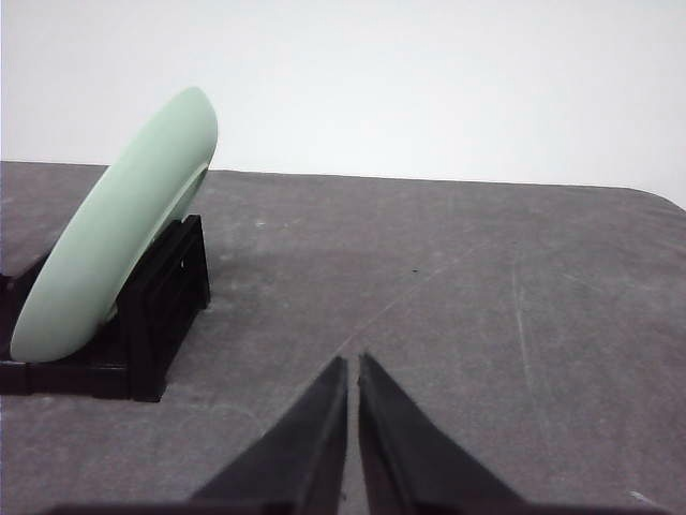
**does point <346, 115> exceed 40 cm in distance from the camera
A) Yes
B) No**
A)

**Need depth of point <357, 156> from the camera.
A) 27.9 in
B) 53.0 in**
A)

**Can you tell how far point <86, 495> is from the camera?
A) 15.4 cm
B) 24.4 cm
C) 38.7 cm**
B)

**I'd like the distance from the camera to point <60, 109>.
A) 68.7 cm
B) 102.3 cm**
A)

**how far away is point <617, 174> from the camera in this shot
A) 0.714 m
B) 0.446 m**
A)

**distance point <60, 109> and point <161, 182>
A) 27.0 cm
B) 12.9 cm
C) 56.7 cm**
C)

